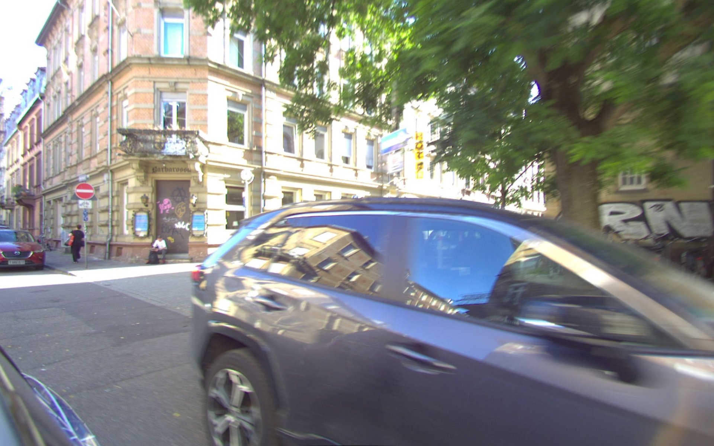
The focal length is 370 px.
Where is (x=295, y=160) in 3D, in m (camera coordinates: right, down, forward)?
(-2.90, -3.12, 19.33)

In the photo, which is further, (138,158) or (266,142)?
(266,142)

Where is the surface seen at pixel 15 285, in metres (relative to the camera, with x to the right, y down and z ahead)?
(-8.47, 1.56, 9.34)

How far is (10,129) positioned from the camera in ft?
129

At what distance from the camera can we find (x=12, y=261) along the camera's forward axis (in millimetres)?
13081

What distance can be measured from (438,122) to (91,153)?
21382 millimetres

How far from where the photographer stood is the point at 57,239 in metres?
24.4

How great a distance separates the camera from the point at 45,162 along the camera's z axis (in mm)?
27778

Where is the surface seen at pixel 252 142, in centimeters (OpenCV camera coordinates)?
(-466, -365, 1753)

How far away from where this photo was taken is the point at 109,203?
56.9 ft

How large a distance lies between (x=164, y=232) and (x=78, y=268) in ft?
11.4

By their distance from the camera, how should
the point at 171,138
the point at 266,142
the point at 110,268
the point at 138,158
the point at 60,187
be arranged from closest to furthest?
the point at 110,268, the point at 138,158, the point at 171,138, the point at 266,142, the point at 60,187

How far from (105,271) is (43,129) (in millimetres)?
23511

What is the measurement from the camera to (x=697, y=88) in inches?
149

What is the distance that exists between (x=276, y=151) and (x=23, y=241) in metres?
10.5

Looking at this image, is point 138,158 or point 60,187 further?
point 60,187

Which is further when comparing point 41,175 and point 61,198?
point 41,175

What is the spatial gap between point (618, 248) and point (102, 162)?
20.6 m

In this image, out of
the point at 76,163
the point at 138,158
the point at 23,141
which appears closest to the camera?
the point at 138,158

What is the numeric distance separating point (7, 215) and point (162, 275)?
155 ft

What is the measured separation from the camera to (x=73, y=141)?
71.7ft

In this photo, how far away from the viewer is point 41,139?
2825cm

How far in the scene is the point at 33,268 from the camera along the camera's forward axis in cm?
1408
